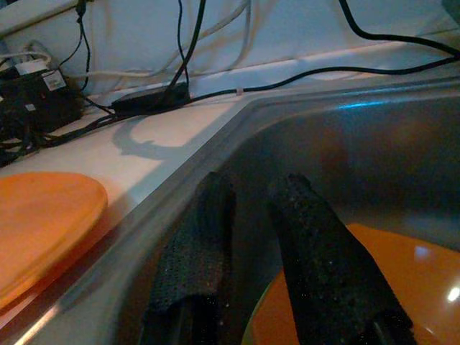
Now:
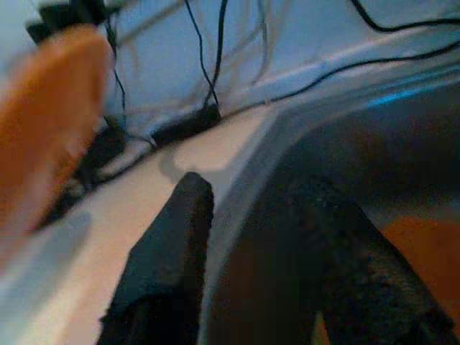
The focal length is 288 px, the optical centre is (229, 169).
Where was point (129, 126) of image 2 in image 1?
[90, 92]
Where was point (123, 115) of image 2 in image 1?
[86, 77]
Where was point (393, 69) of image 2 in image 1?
[366, 79]
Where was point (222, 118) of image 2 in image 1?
[191, 99]
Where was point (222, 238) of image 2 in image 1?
[162, 217]
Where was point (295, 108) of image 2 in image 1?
[266, 101]
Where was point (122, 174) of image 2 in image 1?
[72, 139]
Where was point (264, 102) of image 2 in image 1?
[236, 91]
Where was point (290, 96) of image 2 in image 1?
[263, 89]
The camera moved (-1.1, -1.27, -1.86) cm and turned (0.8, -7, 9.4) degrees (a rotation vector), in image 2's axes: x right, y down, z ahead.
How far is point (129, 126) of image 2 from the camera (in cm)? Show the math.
In image 1: (90, 92)
Lens distortion: small
With the camera's turn undone = (90, 92) rotated by (-0.8, 7, -9.4) degrees = (122, 120)
Parallax in x = 122 − 129 = -7 px, too small to triangulate
Estimated depth ≈ 65.7 cm
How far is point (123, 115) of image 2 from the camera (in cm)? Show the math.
In image 1: (86, 77)
Lens distortion: small
With the camera's turn undone = (86, 77) rotated by (-0.8, 7, -9.4) degrees = (116, 107)
Parallax in y = 107 − 115 = -8 px, too small to triangulate
Estimated depth ≈ 64.5 cm
